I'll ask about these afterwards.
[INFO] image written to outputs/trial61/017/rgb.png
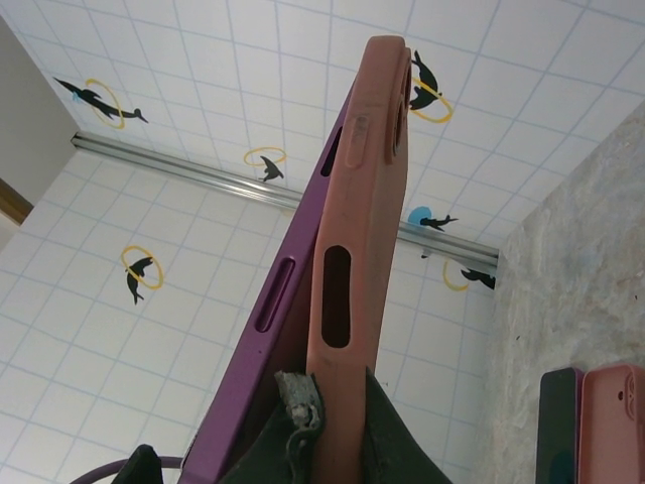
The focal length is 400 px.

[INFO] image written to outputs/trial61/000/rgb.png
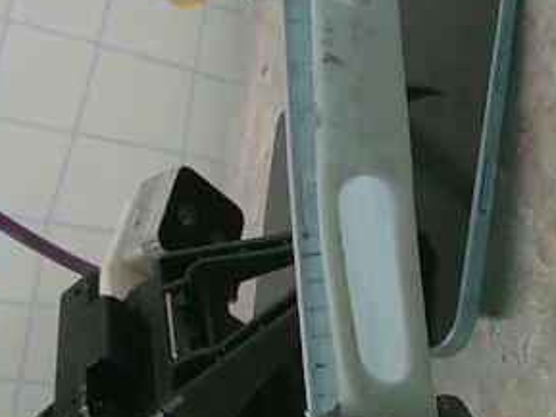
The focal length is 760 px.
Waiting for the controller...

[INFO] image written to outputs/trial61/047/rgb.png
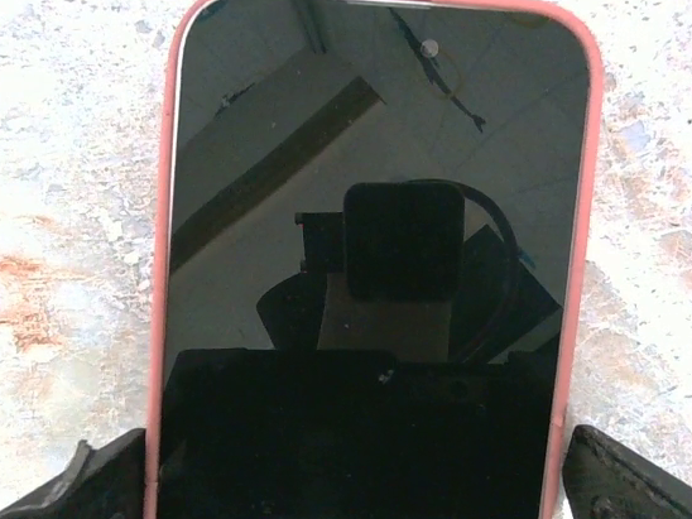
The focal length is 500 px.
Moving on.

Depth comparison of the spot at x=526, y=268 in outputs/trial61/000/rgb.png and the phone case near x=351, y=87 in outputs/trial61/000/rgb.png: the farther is the spot at x=526, y=268 in outputs/trial61/000/rgb.png.
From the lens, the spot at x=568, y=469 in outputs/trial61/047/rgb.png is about 8.9cm away.
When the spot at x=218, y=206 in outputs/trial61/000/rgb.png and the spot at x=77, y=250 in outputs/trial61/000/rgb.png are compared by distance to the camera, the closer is the spot at x=218, y=206 in outputs/trial61/000/rgb.png.
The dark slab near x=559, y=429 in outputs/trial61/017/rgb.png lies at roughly 39.3cm from the camera.
